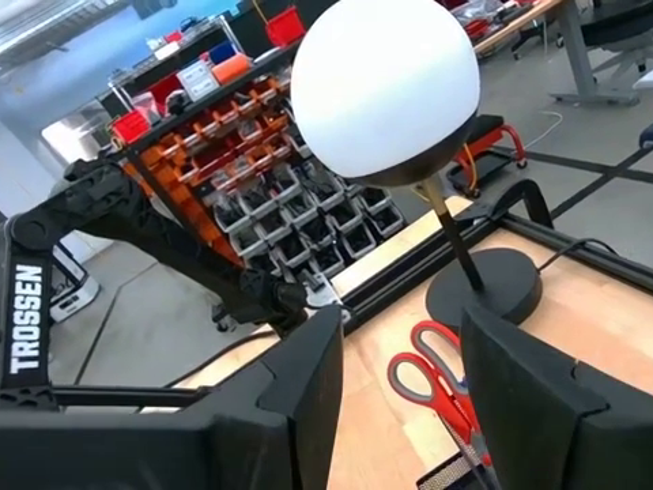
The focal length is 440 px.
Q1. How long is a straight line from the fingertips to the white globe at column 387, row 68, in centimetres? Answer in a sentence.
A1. From the end effector fingertips to the white globe at column 387, row 68 it is 33.9cm.

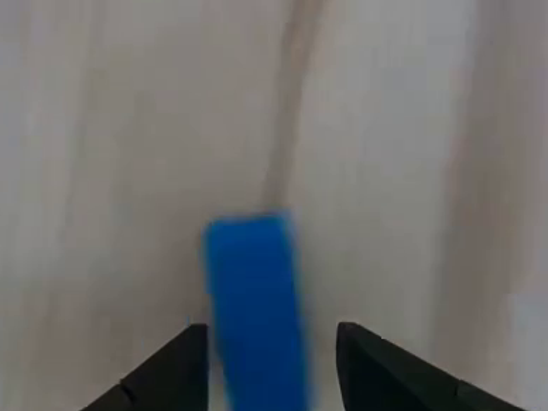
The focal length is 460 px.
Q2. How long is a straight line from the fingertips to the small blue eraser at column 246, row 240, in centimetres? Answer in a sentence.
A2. From the end effector fingertips to the small blue eraser at column 246, row 240 it is 2.4cm.

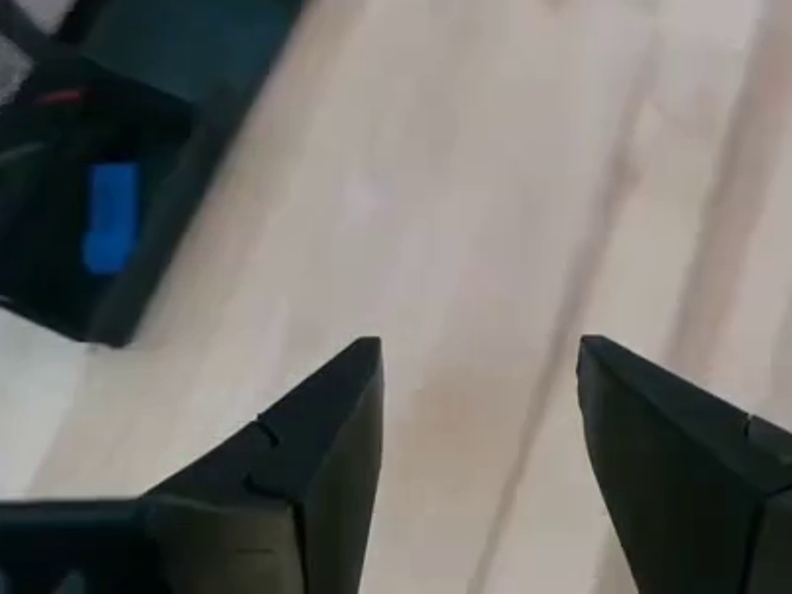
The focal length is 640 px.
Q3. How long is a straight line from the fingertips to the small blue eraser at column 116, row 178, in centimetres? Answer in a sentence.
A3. From the end effector fingertips to the small blue eraser at column 116, row 178 it is 23.9cm.

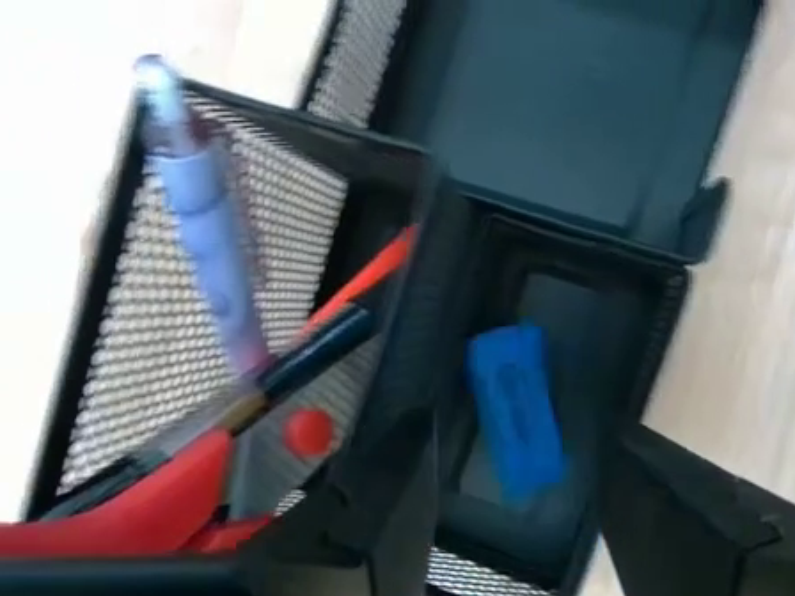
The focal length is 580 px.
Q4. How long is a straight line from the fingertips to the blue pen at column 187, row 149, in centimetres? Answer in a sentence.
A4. From the end effector fingertips to the blue pen at column 187, row 149 it is 7.5cm.

